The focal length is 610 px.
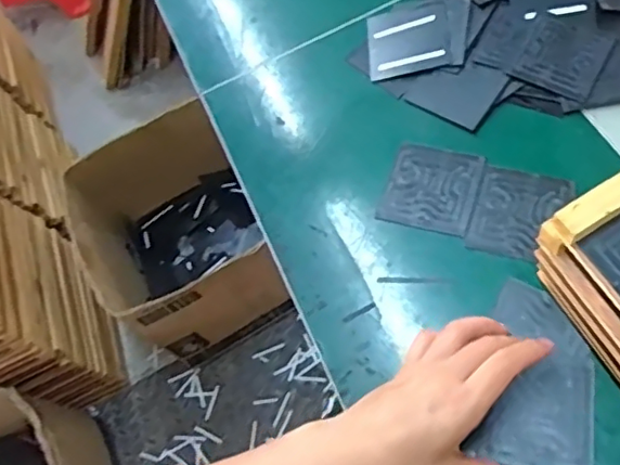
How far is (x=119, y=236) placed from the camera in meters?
1.33

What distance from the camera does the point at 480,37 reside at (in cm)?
56.2

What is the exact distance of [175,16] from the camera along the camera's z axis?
719 mm

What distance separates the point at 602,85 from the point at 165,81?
1.32m

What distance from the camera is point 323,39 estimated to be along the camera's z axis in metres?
0.64

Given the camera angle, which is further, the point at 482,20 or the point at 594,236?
the point at 482,20

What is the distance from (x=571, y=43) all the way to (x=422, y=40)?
14.4cm

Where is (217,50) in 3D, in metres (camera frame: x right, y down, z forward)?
(-0.093, -0.193, 0.665)

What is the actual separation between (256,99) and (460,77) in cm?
20.4

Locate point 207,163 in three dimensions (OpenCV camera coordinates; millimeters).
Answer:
(-204, -150, 1355)

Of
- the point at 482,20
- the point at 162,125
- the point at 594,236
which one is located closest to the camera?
the point at 594,236

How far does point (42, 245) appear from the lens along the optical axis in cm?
122.4

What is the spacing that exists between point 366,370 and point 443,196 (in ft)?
0.51

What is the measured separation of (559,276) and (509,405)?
10.2 cm

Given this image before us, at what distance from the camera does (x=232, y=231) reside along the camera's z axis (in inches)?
52.26

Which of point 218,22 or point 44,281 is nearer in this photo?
point 218,22

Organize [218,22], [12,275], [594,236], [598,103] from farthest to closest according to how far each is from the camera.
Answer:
[12,275]
[218,22]
[598,103]
[594,236]

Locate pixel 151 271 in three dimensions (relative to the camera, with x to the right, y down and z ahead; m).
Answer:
(-0.308, 0.074, 1.346)

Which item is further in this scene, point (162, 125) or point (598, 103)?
point (162, 125)

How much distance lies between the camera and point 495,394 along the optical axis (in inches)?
14.79

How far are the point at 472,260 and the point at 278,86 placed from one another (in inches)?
10.81

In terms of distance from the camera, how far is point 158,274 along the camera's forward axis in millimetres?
1343

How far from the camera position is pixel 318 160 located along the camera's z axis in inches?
22.56
